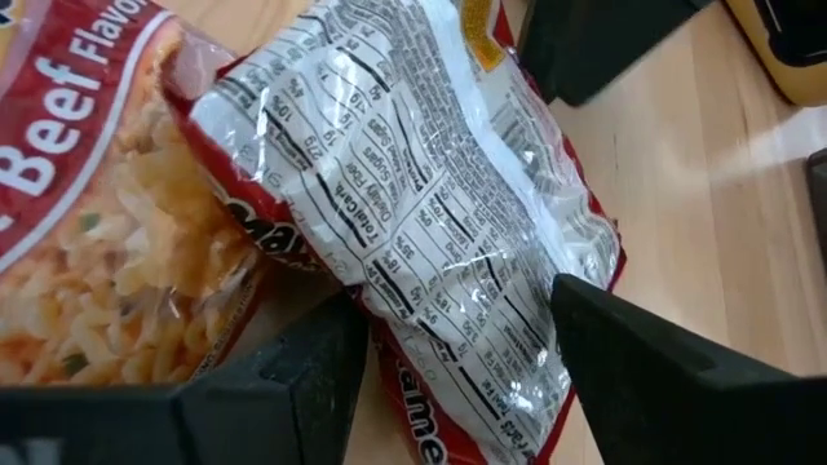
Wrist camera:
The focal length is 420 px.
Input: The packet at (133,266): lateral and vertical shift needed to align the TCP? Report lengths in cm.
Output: 5.8 cm to the left and 2.5 cm up
